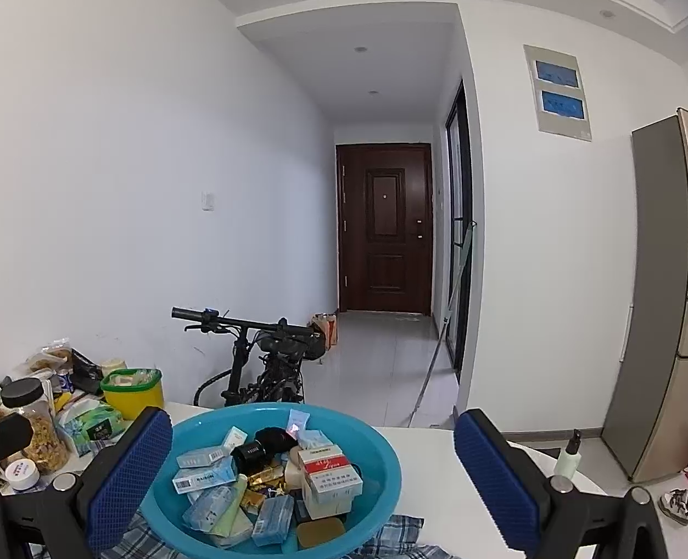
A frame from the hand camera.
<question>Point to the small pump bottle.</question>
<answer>x=569, y=454</answer>
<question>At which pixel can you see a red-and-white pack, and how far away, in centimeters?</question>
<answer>x=331, y=470, 35.8 centimetres</answer>
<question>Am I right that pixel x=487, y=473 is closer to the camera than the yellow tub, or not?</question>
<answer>yes</answer>
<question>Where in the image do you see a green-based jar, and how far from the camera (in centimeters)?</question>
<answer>no green-based jar in this image</answer>
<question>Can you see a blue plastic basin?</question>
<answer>yes</answer>
